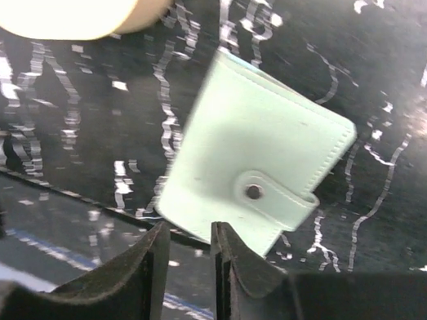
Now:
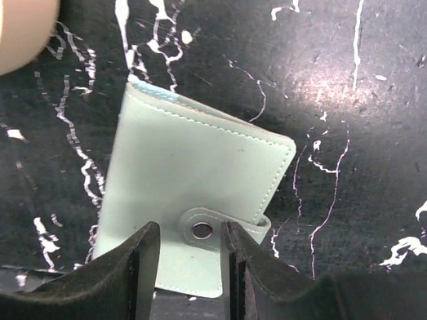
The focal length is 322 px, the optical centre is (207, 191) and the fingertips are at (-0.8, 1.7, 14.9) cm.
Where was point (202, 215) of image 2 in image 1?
[257, 178]
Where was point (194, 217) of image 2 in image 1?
[250, 179]
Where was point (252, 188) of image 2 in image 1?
[306, 161]
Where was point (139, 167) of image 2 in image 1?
[213, 125]
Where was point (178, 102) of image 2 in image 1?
[258, 74]
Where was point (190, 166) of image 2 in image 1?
[257, 131]
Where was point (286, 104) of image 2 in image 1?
[354, 91]
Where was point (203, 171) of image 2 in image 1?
[267, 137]
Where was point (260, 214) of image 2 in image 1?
[310, 190]
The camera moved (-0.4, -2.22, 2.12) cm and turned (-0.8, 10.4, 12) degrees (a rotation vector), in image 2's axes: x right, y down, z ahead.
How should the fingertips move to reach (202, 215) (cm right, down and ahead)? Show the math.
Match in image 1: (257, 178)
Lens distortion: small
With the camera's turn undone = (257, 178) rotated by (0.8, -10.4, -12) degrees = (194, 170)
Shift in y = 170 - 215 = -45 px
Pixels from centre = 170 - 191 = -21 px
Depth = (focal length · move down - pixels from centre · move ahead) / shift = (322 · (-2.22) - (-21) · 2.12) / (-45) = (-714.84 - (-44.52)) / (-45) = -670.32 / (-45) = 14.9 cm
Right of the camera = (x - centre x) · depth / focal length = (202 - 207) · 14.9 / 322 = -0.2 cm
Down from the camera = (y - centre y) · depth / focal length = (215 - 191) · 14.9 / 322 = 1.1 cm
From the fingertips = (right, down, depth) - fingertips = (-0.2, 1.1, 14.9) - (-0.8, 1.7, 14.9) = (0.6, -0.6, 0.0) cm
Between the fingers? yes
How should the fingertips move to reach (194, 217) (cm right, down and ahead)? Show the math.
Match in image 1: (250, 179)
Lens distortion: small
With the camera's turn undone = (250, 179) rotated by (0.8, -10.4, -12) degrees = (188, 172)
Shift in y = 172 - 217 = -45 px
Pixels from centre = 172 - 191 = -19 px
Depth = (focal length · move down - pixels from centre · move ahead) / shift = (322 · (-2.22) - (-19) · 2.12) / (-45) = (-714.84 - (-40.28)) / (-45) = -674.56 / (-45) = 15.0 cm
Right of the camera = (x - centre x) · depth / focal length = (194 - 207) · 15.0 / 322 = -0.6 cm
Down from the camera = (y - centre y) · depth / focal length = (217 - 191) · 15.0 / 322 = 1.2 cm
From the fingertips = (right, down, depth) - fingertips = (-0.6, 1.2, 15.0) - (-0.8, 1.7, 14.9) = (0.2, -0.5, 0.1) cm
Between the fingers? yes
